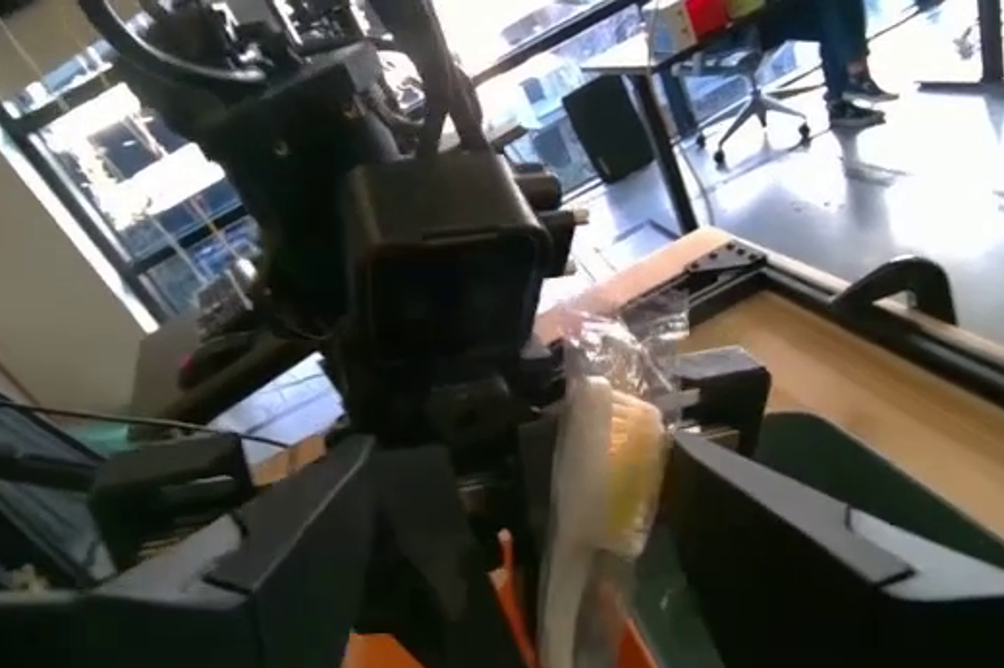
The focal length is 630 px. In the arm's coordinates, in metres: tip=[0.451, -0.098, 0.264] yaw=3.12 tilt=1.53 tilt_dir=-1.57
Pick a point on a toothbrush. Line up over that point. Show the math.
Toothbrush: pixel (609, 456)
Spot straight below the gripper: (541, 475)
Gap right in the picture ~ 0.012 m
Gap up in the picture ~ -0.008 m, after correcting for the viewing angle (in raw pixels, the point is above the landing spot)
Picture right, in the arm's axes = (cos(yaw), sin(yaw)) = (cos(3.12), sin(3.12)) = (-1.000, 0.022)
Picture up, in the arm's axes = (-sin(yaw), cos(yaw)) = (-0.022, -1.000)
Move = gap right * picture right + gap up * picture up = 0.012 * (-1.000, 0.022) + (-0.008) * (-0.022, -1.000) = (-0.012, 0.008) m
Target = tip + move = (0.451, -0.098) + (-0.012, 0.008) = (0.439, -0.090) m
Distance to move = sqrt((-0.012)**2 + 0.008**2) = 0.014 m
Already lined up (within 0.02 m)? 0.014 < 0.02, so yes
